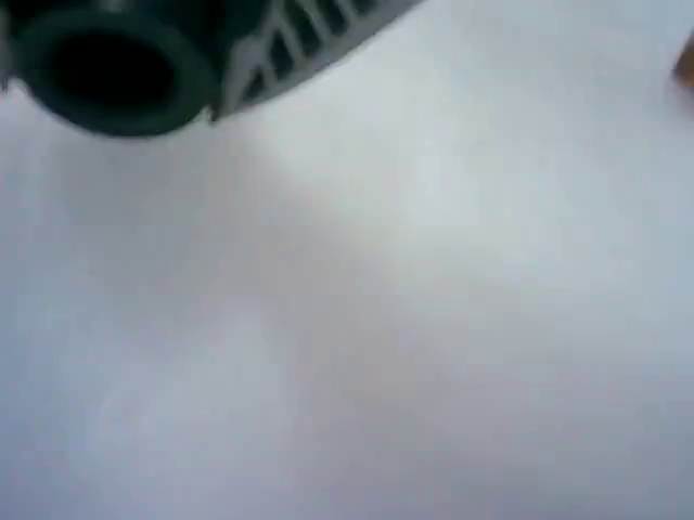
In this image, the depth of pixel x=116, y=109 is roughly 83 mm.
